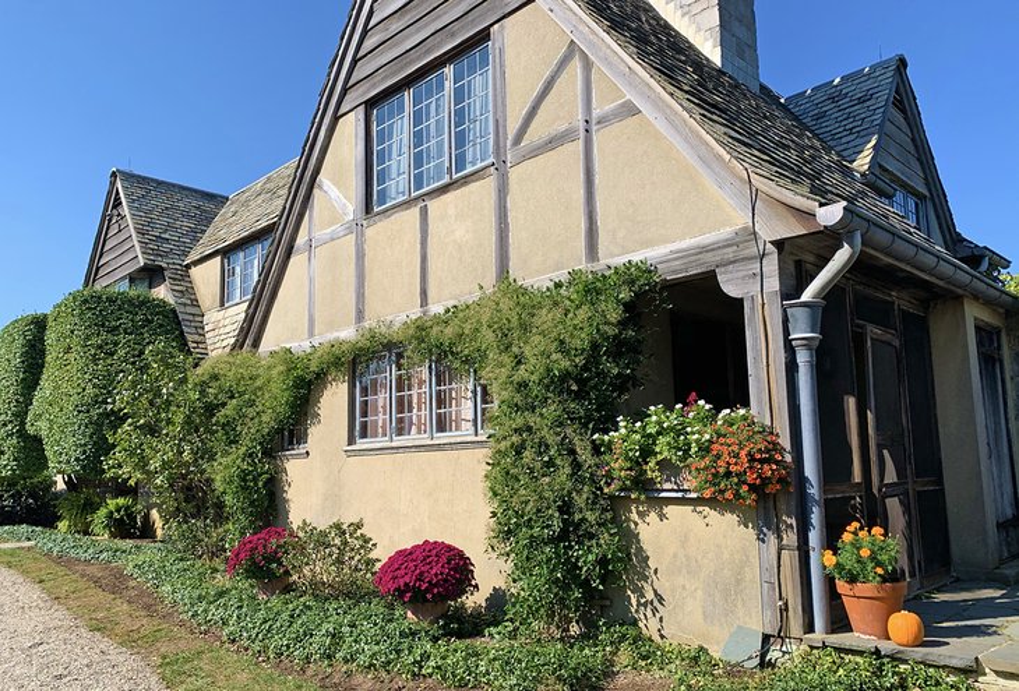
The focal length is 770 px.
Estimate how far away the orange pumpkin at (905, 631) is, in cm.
560.5
